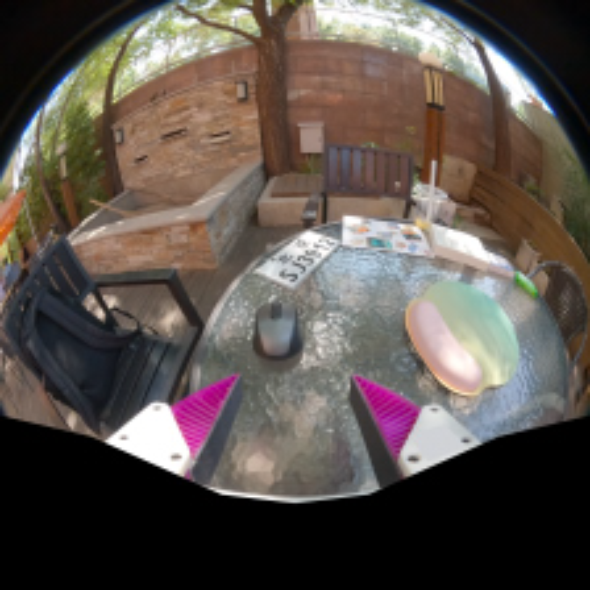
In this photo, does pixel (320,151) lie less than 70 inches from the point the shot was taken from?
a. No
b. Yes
a. No
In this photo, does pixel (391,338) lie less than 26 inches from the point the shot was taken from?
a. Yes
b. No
a. Yes
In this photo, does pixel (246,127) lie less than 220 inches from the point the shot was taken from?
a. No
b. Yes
b. Yes
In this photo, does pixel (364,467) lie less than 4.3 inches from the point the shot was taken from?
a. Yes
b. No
b. No
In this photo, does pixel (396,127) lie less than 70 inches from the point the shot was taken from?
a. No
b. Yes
a. No
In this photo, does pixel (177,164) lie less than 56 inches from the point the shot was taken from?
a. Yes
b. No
b. No
